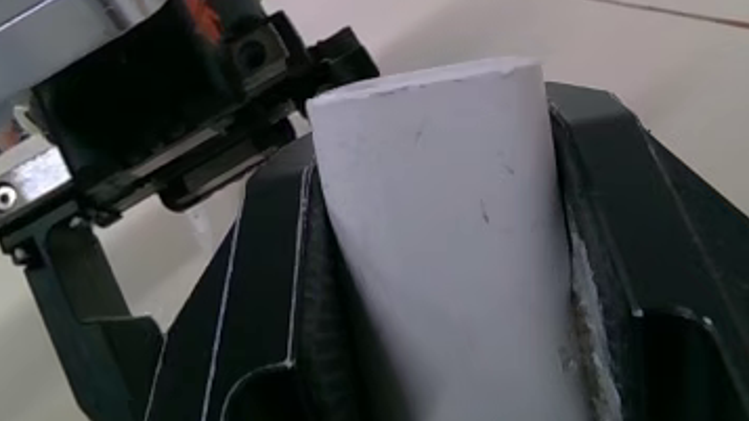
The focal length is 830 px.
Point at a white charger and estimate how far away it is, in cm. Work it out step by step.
Position in the image: (452, 264)
Opposite edges: (365, 309), (569, 280)
Size in the image = √((569 - 365)² + (309 - 280)²) = 206 px
Physical size ≈ 1.9 cm
Depth = focal length · physical size / size in the image = 830 · 1.9 / 206 = 7.7 cm
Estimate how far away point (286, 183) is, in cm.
8.3
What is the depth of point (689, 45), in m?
0.246
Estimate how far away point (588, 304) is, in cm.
7.2
